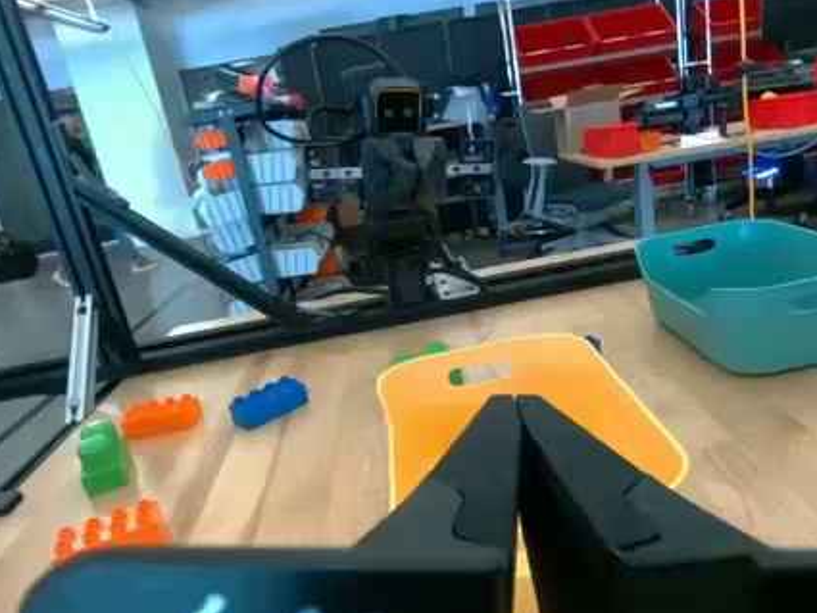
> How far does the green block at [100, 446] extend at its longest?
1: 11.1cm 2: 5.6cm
2
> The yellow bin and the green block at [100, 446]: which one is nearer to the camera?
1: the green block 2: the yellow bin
2
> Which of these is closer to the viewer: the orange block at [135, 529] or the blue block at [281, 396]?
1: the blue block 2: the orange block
2
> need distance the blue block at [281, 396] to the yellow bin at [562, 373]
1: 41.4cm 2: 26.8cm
2
